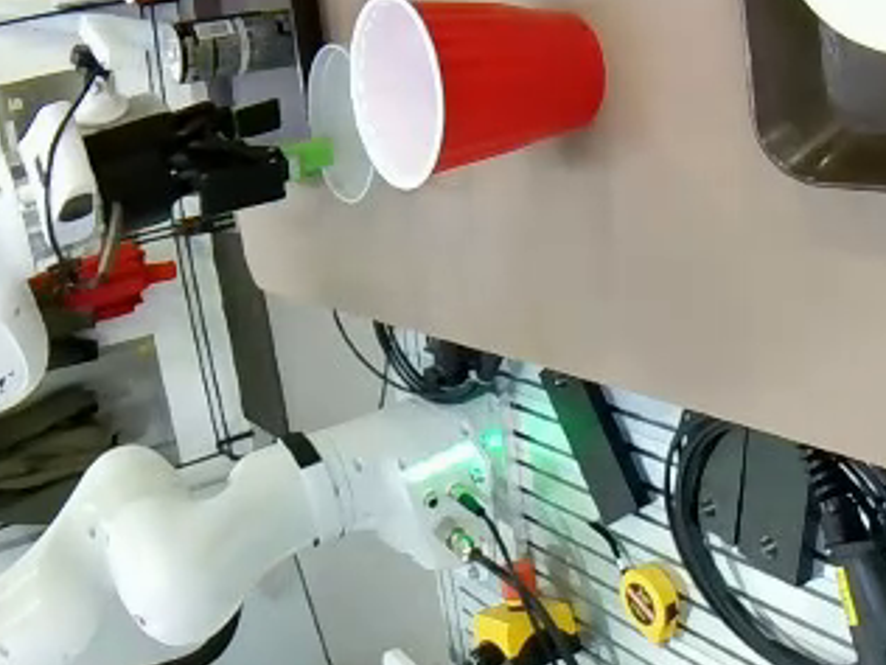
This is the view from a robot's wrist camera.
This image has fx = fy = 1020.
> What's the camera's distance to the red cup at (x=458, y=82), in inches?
~17.2 in
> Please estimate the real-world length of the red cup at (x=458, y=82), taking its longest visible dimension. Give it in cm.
~12.9 cm
